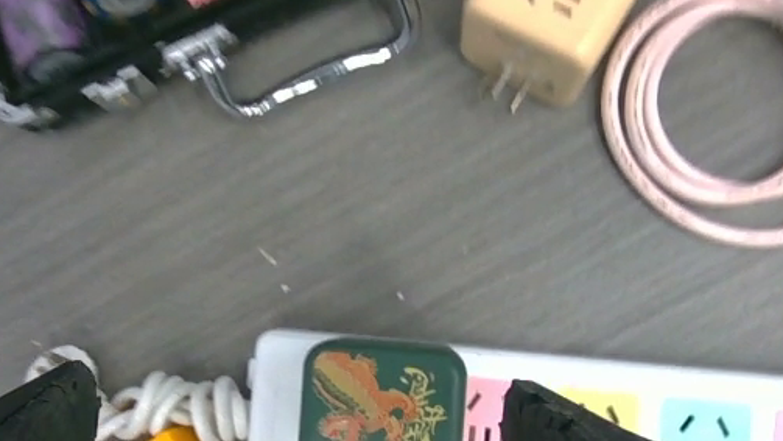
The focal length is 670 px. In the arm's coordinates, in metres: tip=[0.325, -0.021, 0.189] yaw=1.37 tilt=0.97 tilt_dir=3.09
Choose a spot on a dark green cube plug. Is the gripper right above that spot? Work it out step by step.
Dark green cube plug: at (382, 424)
Going straight down, the gripper lands at: (353, 380)
Error right in the picture ≈ 0.009 m
Error up in the picture ≈ -0.015 m
Picture right, in the arm's axes = (cos(yaw), sin(yaw)) = (cos(1.37), sin(1.37)) = (0.199, 0.980)
Picture up, in the arm's axes = (-sin(yaw), cos(yaw)) = (-0.980, 0.199)
Move = error right * picture right + error up * picture up = 0.009 * (0.199, 0.980) + (-0.015) * (-0.980, 0.199) = (0.016, 0.006) m
Goal = tip + move = (0.325, -0.021) + (0.016, 0.006) = (0.341, -0.015) m
Length of the move = sqrt(0.016^2 + 0.006^2) = 0.017 m
Lined up (within 0.02 m)? 0.017 < 0.02, so yes
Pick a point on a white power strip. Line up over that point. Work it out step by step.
White power strip: at (744, 429)
Going straight down, the gripper lands at: (353, 380)
Error right in the picture ≈ 0.146 m
Error up in the picture ≈ -0.020 m
Picture right, in the arm's axes = (cos(yaw), sin(yaw)) = (cos(1.37), sin(1.37)) = (0.199, 0.980)
Picture up, in the arm's axes = (-sin(yaw), cos(yaw)) = (-0.980, 0.199)
Move = error right * picture right + error up * picture up = 0.146 * (0.199, 0.980) + (-0.020) * (-0.980, 0.199) = (0.049, 0.139) m
Goal = tip + move = (0.325, -0.021) + (0.049, 0.139) = (0.374, 0.118) m
Length of the move = sqrt(0.049^2 + 0.139^2) = 0.147 m
Lined up already (within 0.02 m)? 0.147 >= 0.02, so no
